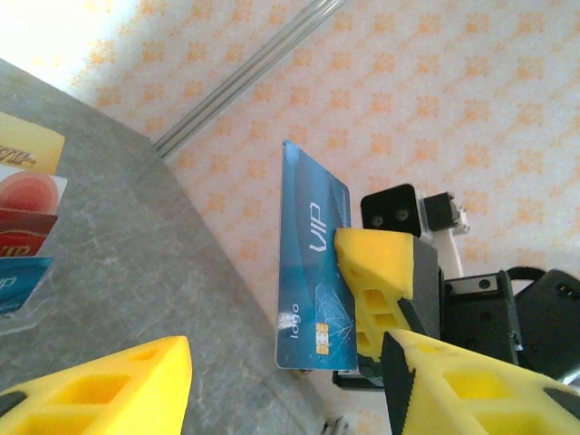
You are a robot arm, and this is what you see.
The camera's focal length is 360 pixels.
(1) To start with the leftmost of the two items in the image, which should the arm pick up, the blue credit card at 317,334 or the red VIP card at 24,230?
Solution: The red VIP card
(2) Which edge should a side-to-side scan start from, right or left, if the blue credit card at 317,334 is meant to come ahead of the red VIP card at 24,230?
Solution: Right
(3) Treated as a south-up map, would the blue credit card at 317,334 lie to the south of the red VIP card at 24,230?
Solution: No
(4) If something moved straight from the lens to each object at the same pace, which trip, to the red VIP card at 24,230 or the blue credit card at 317,334, would be slower?
Solution: The red VIP card
